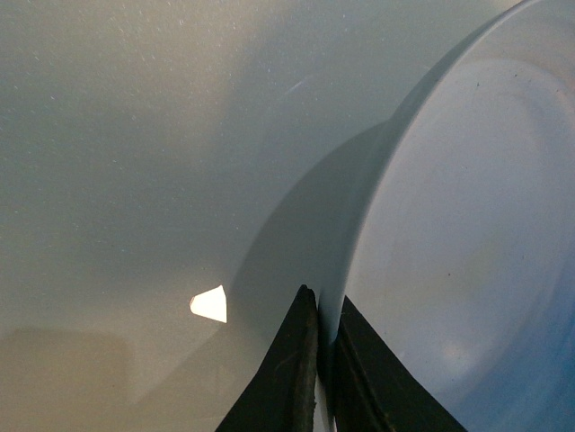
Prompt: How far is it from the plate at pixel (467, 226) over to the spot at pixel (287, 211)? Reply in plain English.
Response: About 3 inches apart.

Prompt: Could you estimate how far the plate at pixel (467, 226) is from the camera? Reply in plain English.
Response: That's 6 inches.

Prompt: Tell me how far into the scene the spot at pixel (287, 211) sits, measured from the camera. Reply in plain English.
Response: Depth: 5 inches.

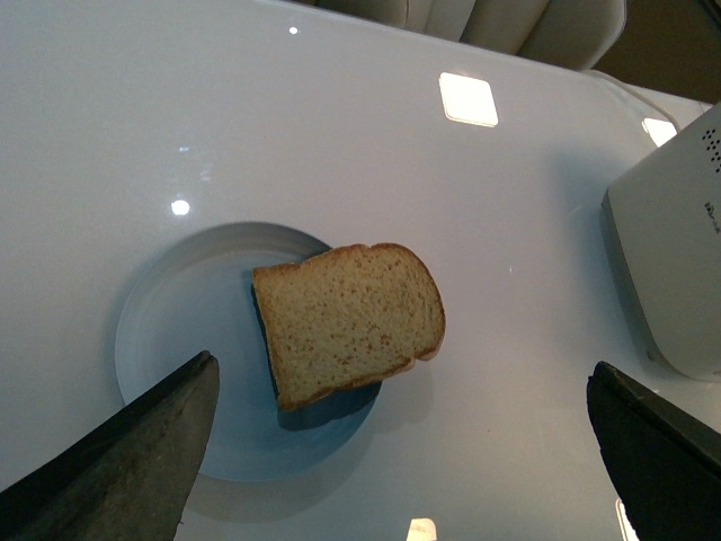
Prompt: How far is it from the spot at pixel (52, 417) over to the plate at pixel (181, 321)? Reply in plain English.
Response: About 4 inches apart.

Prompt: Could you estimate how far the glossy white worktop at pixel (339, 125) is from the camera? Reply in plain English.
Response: That's 19 inches.

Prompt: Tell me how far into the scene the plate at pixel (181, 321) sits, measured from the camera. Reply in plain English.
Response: Depth: 13 inches.

